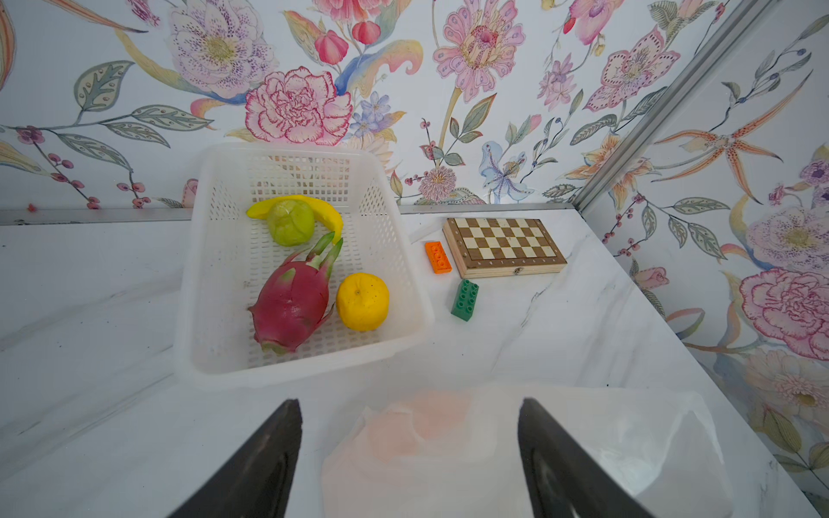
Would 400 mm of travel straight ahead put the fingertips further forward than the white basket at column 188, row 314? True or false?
True
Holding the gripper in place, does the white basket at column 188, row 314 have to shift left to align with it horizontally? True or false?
False
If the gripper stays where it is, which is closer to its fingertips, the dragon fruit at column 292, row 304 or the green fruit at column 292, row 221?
dragon fruit
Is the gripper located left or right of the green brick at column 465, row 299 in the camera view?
left
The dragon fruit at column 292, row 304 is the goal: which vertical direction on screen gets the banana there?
down
